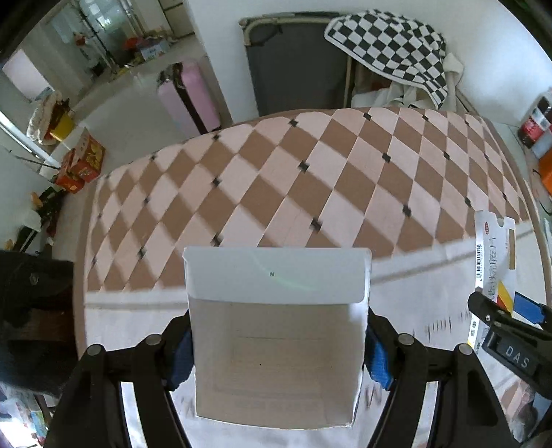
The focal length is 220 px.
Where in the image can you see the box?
[494, 257]

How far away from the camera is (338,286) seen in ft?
0.261

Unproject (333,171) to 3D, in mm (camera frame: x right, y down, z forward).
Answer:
(72, -67, 273)

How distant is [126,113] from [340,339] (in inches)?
90.97

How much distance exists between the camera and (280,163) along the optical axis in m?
0.287

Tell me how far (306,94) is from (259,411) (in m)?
1.000

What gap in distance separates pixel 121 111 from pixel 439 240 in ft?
8.052

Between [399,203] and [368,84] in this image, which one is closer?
[399,203]

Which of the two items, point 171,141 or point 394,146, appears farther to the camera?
point 171,141

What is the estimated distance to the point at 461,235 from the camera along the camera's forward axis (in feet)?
0.720

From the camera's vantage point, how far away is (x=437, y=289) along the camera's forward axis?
0.664 ft

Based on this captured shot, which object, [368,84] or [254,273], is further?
[368,84]

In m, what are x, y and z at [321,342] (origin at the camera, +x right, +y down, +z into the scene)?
(0.018, 0.046, 0.078)

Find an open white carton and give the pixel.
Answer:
[275,334]

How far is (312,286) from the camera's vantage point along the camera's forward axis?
0.080m

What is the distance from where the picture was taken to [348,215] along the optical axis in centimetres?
25.0

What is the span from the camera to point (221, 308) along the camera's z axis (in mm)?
82

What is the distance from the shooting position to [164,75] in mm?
831

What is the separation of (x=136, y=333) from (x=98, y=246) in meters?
0.161
